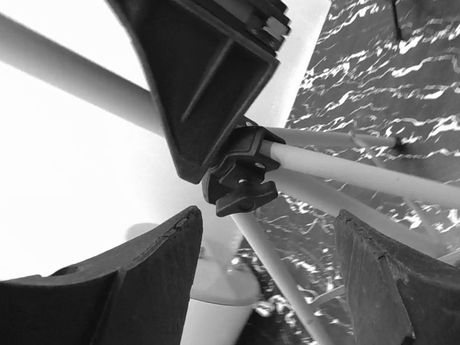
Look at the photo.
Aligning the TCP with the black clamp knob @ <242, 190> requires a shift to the left.
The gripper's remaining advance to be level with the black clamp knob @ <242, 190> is two centimetres.
